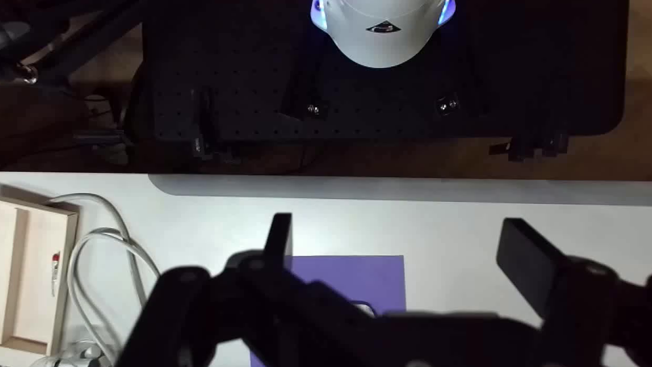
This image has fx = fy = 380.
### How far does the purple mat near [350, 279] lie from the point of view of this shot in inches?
24.0 in

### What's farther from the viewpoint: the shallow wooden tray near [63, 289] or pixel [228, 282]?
The shallow wooden tray near [63, 289]

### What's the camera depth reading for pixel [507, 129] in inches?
21.3 in

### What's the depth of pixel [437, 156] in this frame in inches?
48.5 in

